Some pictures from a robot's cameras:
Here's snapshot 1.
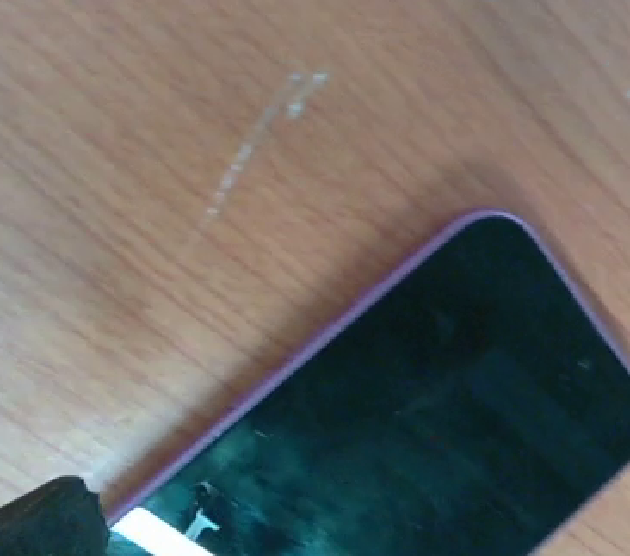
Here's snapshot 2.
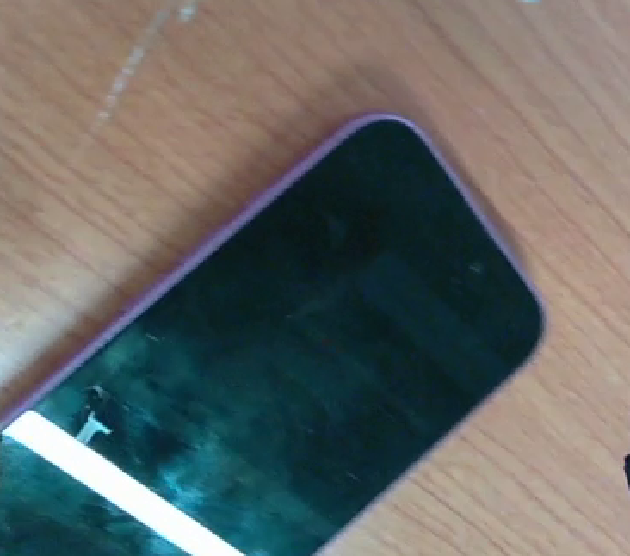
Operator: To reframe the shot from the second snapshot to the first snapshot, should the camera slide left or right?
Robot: left
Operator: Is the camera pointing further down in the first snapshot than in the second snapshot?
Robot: no
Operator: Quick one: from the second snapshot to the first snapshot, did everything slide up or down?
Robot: down
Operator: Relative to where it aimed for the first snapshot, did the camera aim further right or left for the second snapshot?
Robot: right
